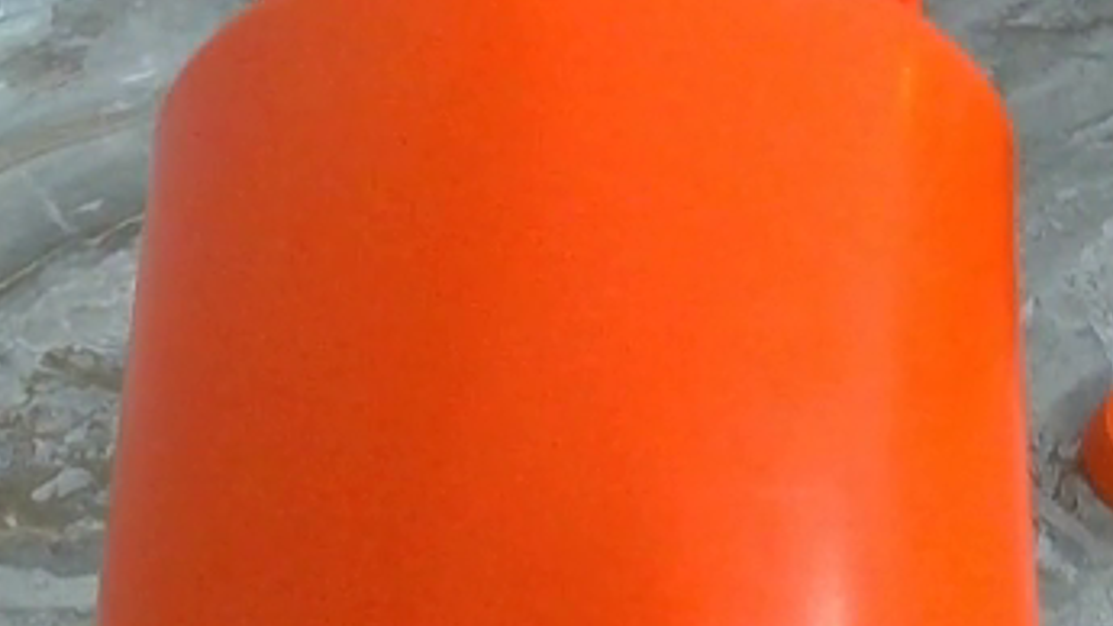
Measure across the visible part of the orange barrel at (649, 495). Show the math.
True span ~ 4.8 cm
Edge pixels: (114, 495), (1024, 495)
Span in pixels = 1024 - 114 = 910 px
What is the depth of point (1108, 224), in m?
0.462
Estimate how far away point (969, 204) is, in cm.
6.7
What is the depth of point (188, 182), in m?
0.069
